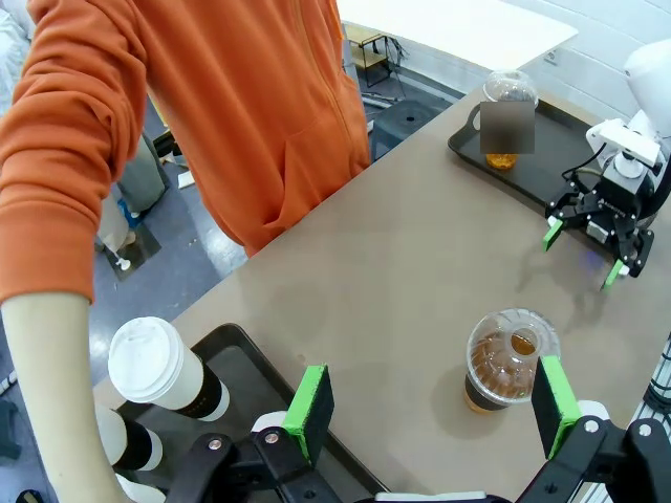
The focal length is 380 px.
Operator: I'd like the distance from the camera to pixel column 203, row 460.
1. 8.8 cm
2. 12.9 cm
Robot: 1
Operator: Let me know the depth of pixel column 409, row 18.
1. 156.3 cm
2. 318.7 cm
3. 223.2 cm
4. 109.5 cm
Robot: 4
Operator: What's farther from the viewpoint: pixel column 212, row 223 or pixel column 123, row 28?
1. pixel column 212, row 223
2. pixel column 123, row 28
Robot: 1
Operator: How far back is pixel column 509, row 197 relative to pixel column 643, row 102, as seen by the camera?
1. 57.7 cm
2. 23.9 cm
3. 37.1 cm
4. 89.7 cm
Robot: 2
